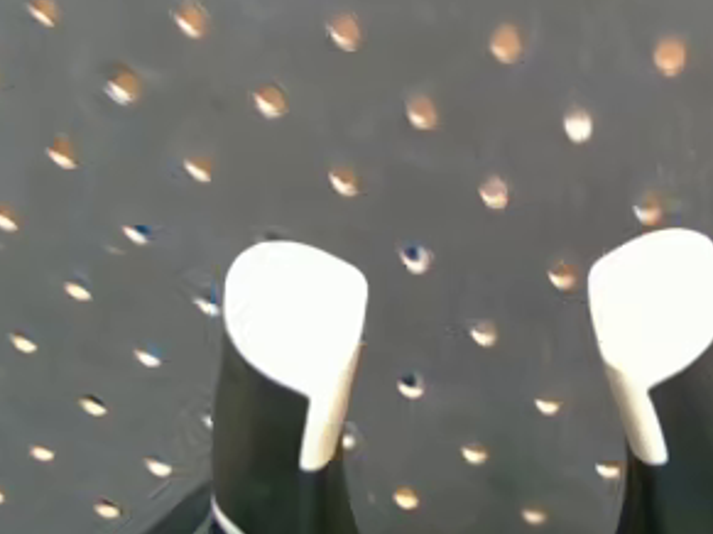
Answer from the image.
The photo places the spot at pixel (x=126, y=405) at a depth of 16.7 cm.
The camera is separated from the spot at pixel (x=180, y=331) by 15.7 cm.
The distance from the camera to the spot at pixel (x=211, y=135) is 14.0 cm.
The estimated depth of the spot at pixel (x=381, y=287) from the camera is 14.4 cm.
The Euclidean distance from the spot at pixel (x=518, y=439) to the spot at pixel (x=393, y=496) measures 2.9 cm.
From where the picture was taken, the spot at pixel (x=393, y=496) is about 16.0 cm away.
